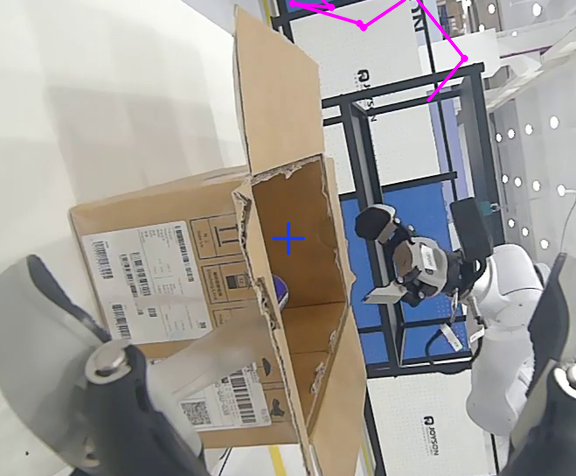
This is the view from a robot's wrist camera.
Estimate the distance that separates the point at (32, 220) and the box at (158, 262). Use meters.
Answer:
About 0.09 m.
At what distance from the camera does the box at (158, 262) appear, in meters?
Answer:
About 0.36 m.
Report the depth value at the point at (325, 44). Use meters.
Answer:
About 3.17 m.
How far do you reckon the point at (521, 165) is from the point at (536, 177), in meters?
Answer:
About 0.28 m.
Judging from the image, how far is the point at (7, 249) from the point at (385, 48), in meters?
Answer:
About 3.21 m.
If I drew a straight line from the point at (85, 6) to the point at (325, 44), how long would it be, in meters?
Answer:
About 3.05 m.
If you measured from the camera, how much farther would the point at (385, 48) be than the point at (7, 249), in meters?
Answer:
About 2.73 m.
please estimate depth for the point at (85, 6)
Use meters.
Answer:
About 0.43 m.
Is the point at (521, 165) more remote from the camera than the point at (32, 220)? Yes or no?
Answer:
Yes.
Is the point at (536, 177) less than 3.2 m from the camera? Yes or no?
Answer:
No.
